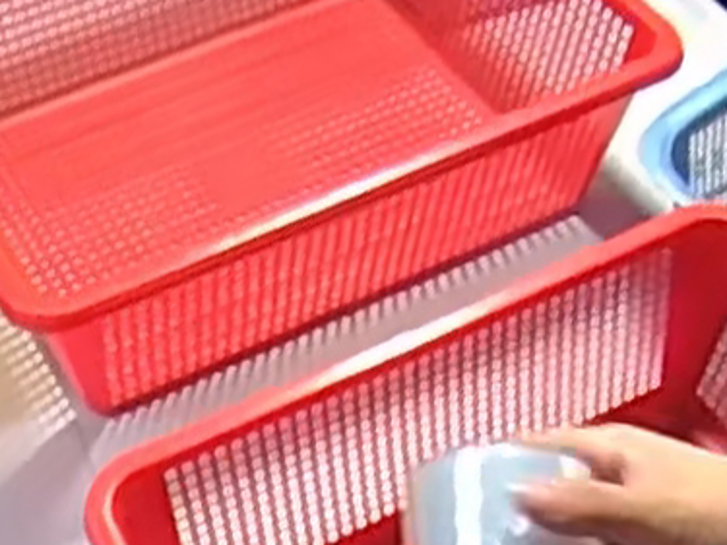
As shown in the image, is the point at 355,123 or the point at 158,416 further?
the point at 355,123

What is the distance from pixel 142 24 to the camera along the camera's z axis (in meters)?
0.940

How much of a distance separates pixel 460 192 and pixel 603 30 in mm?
133

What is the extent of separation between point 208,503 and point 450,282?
0.809ft

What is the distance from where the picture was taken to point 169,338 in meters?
0.732

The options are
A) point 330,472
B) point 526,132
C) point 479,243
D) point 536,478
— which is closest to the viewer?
point 536,478

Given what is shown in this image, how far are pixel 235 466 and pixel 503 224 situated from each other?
0.260 meters

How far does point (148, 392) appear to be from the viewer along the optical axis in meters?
0.765

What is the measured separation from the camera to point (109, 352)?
0.721m

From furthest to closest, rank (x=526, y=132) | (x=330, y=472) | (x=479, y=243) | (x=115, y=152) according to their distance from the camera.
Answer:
(x=115, y=152) → (x=479, y=243) → (x=526, y=132) → (x=330, y=472)

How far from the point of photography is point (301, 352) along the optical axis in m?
0.804

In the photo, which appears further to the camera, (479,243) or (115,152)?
(115,152)

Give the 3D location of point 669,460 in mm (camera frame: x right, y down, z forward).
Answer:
(100, 62, 496)

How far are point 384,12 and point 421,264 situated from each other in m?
0.235

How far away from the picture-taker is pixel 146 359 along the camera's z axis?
29.00 inches

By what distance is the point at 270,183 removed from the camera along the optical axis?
89.1 centimetres

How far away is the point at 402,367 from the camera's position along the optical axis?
0.657 metres

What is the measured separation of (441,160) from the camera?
28.46 inches

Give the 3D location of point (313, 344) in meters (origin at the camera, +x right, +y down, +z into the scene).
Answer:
(-0.028, 0.040, 0.811)

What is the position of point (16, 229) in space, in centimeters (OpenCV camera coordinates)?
(-20.7, -2.6, 85.7)

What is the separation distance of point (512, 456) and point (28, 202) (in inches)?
18.59

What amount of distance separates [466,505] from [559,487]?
30 mm

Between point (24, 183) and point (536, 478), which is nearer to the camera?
point (536, 478)
